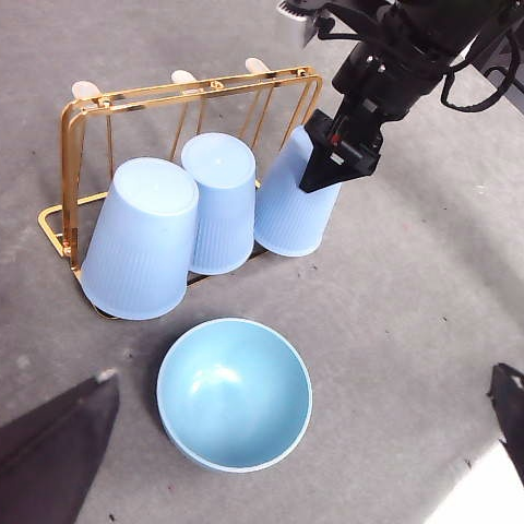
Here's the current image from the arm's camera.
Query: If you measured the cup @ x=143, y=239 with a tape, what would you get along its longest side (cm)? Format: JSON
Result: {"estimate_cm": 12.8}
Query: Would you mind estimating how wide the cup @ x=143, y=239 is (cm)? Format: JSON
Result: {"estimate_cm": 7.0}
Query: What's the distance from my viewpoint to the bowl @ x=234, y=381 (cm)? Format: JSON
Result: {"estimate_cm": 42.8}
Query: Let's figure out how wide the bowl @ x=234, y=381 is. In cm, please. Format: JSON
Result: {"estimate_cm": 11.9}
Query: Can you tell how far the cup @ x=143, y=239 is from the camera (cm)? Format: JSON
Result: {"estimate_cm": 33.9}
